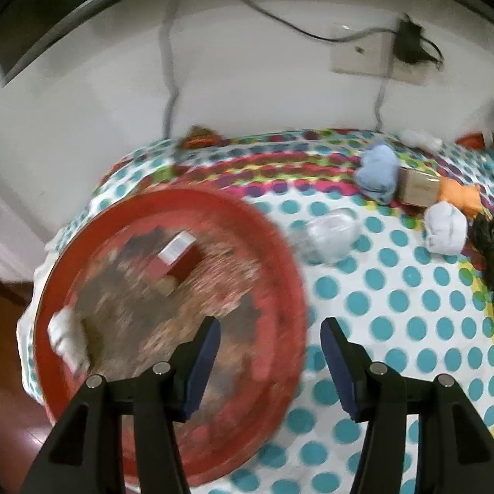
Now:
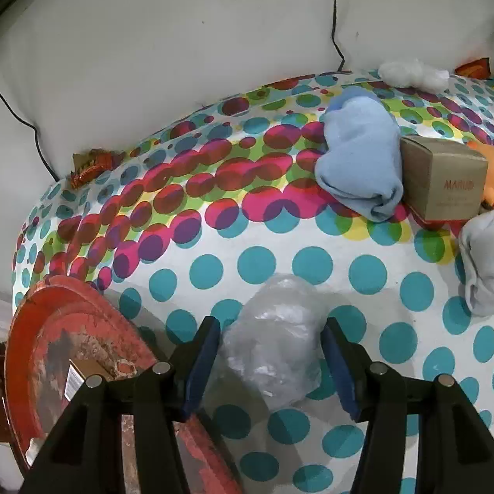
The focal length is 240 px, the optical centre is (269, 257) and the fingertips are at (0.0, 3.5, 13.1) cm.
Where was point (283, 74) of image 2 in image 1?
[340, 124]
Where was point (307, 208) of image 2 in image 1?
[347, 192]
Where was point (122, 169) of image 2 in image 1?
[230, 148]
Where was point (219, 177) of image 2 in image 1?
[301, 169]
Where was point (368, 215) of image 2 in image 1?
[377, 200]
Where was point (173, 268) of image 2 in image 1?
[268, 202]
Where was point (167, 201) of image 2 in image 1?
[267, 172]
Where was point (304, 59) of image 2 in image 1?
[355, 118]
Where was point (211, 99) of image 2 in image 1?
[295, 127]
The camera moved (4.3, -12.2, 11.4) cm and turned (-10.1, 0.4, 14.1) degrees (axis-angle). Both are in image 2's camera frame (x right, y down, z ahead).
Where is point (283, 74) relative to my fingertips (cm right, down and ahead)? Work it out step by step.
Match in image 1: (340, 124)
Lens distortion: too large to triangulate
Depth ~ 20.4 cm
Right of the camera ~ 1.5 cm
Down from the camera ~ -19.8 cm
Offset = (right, down, depth) - fingertips = (1.5, -19.8, 20.4) - (0.0, 3.5, 13.1) = (1.5, -23.3, 7.3) cm
Is that point where the fingertips would close? no
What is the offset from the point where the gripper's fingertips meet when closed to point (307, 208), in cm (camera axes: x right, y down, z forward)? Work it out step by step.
Match in image 1: (347, 192)
Lens distortion: too large to triangulate
Depth ~ 15.6 cm
Right of the camera = (x - centre x) * depth / focal length = (307 - 269) * 15.6 / 240 = 2.5 cm
Down from the camera = (y - centre y) * depth / focal length = (208 - 257) * 15.6 / 240 = -3.2 cm
Offset = (right, down, depth) - fingertips = (2.5, -3.2, 15.6) - (0.0, 3.5, 13.1) = (2.5, -6.7, 2.5) cm
Is that point where the fingertips would close? no
